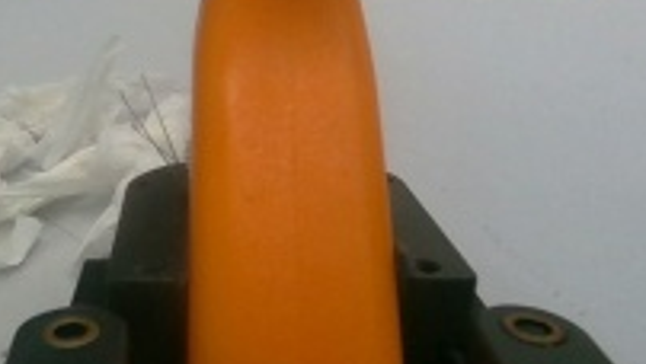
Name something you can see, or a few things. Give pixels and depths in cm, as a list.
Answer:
- orange handle [289,196]: 7.9 cm

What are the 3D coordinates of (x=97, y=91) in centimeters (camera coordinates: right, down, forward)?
(-8.9, -3.6, 26.4)

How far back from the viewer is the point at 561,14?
0.352 m

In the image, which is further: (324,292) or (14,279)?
(14,279)

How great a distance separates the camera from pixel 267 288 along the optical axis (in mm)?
74

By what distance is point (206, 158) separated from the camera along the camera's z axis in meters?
0.082

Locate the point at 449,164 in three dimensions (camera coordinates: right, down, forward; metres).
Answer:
(0.046, -0.007, 0.273)

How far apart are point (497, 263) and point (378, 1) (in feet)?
0.582

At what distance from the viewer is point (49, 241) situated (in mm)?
241

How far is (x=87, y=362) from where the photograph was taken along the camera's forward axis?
65 mm

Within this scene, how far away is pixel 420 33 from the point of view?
34.3 cm

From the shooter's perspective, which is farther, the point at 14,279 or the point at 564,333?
the point at 14,279

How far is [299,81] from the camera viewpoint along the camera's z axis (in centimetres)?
8.6

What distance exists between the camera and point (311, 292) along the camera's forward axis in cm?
7.5

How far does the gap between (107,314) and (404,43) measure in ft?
0.926

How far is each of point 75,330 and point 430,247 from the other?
43mm

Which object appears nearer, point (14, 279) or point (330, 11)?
point (330, 11)

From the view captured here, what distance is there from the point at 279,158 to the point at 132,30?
0.296 metres
